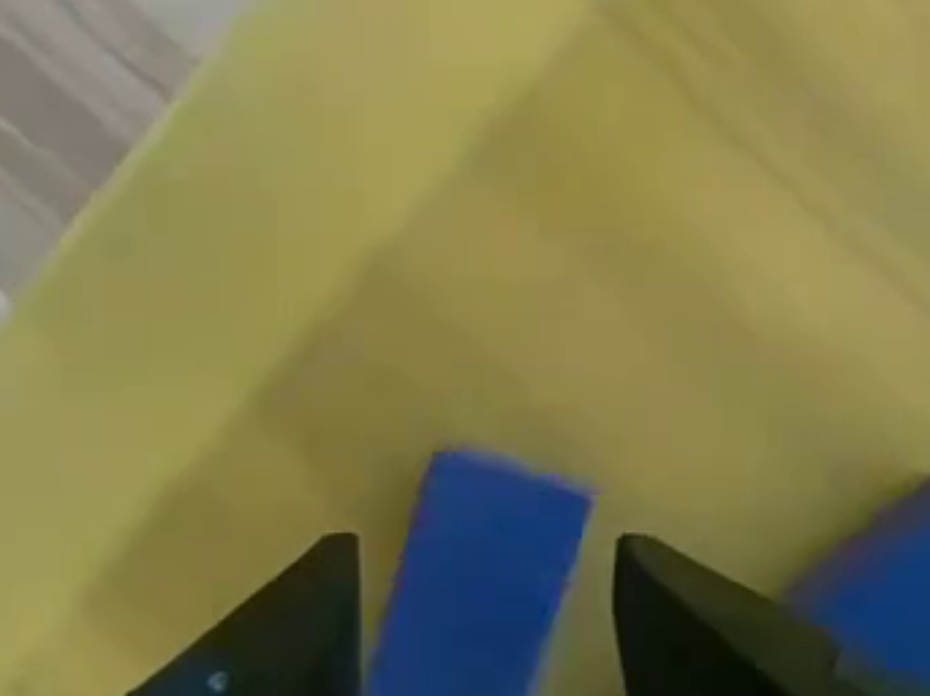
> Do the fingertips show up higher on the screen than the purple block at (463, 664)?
Yes.
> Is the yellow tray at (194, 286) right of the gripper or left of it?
left
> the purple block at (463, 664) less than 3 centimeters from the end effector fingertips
Yes.
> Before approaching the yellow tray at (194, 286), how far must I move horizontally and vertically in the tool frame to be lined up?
5.2 centimeters left, 2.3 centimeters up.
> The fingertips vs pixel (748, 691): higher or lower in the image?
Higher.
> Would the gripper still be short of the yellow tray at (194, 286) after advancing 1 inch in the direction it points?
Yes.
